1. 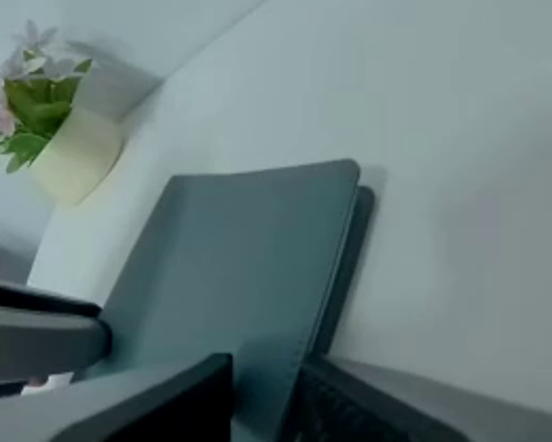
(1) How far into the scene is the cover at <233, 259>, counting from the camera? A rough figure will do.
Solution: ~14 cm
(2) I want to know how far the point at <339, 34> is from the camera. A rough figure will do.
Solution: ~22 cm
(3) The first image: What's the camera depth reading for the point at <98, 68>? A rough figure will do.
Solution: ~40 cm
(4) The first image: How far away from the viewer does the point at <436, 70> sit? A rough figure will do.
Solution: ~15 cm
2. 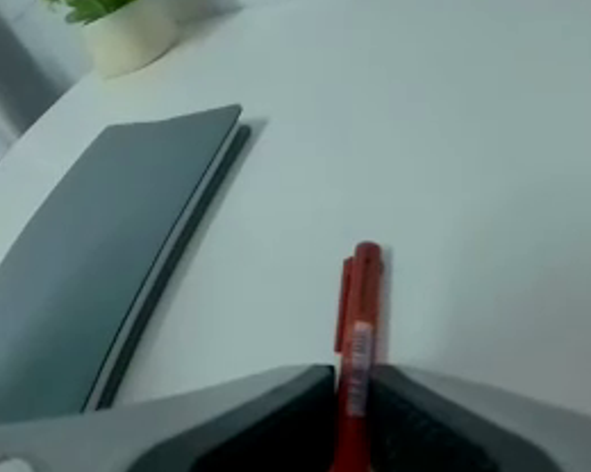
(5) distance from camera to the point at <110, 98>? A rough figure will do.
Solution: ~38 cm
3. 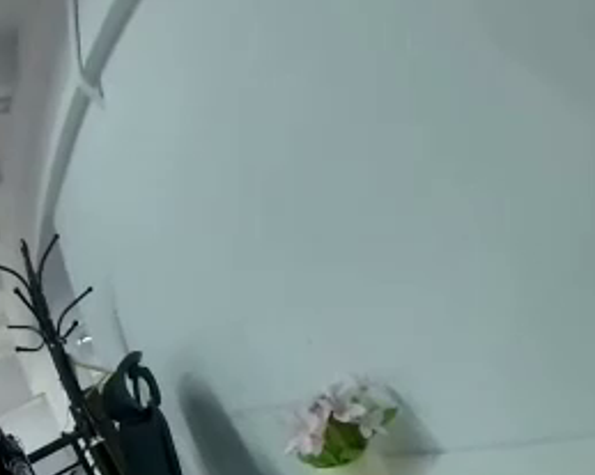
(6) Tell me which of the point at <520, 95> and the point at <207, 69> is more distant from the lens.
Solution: The point at <207, 69>
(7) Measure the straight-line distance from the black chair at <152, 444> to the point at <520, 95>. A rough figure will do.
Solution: ~104 cm
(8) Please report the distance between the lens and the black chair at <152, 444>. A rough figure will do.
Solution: ~79 cm
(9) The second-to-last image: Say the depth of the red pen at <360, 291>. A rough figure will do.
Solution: ~13 cm
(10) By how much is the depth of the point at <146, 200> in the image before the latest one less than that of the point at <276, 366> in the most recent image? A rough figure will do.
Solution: 55 cm
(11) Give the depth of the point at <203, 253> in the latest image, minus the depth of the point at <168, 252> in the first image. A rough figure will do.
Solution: 74 cm
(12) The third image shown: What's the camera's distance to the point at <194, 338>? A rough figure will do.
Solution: ~100 cm
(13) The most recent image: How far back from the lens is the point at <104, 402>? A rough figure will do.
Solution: ~99 cm
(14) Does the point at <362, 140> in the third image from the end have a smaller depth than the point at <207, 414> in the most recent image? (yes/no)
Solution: Yes
